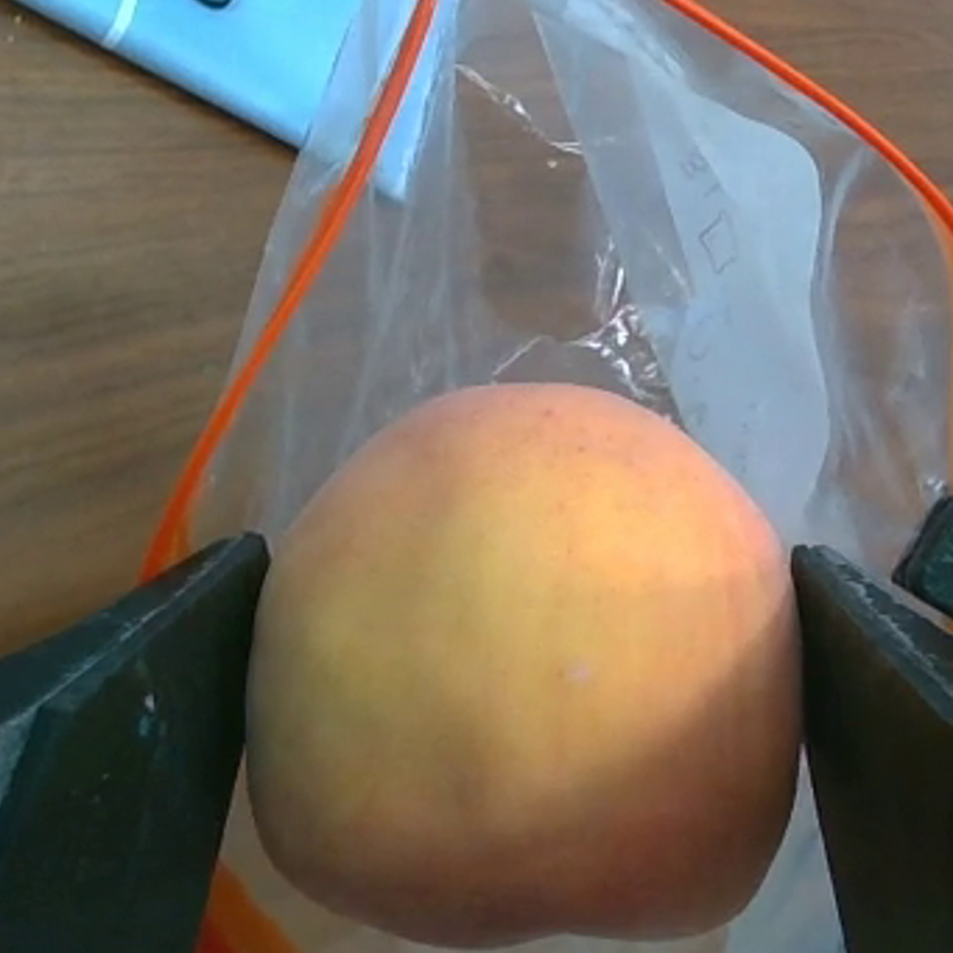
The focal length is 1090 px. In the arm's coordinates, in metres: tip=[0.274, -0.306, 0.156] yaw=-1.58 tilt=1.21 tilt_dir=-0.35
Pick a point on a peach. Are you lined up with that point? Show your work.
Peach: at (526, 708)
Going straight down, the gripper lands at: (525, 574)
Offset right in the image: about -0.023 m
Offset up in the image: about -0.016 m
Image right, in the arm's axes = (cos(yaw), sin(yaw)) = (cos(-1.58), sin(-1.58)) = (-0.009, -1.000)
Image up, in the arm's axes = (-sin(yaw), cos(yaw)) = (1.000, -0.009)
Move = offset right * image right + offset up * image up = -0.023 * (-0.009, -1.000) + (-0.016) * (1.000, -0.009) = (-0.016, 0.023) m
Target = tip + move = (0.274, -0.306) + (-0.016, 0.023) = (0.258, -0.283) m
Distance to move = sqrt((-0.016)^2 + 0.023^2) = 0.028 m
Lined up (within 0.02 m)? 0.028 >= 0.02, so no
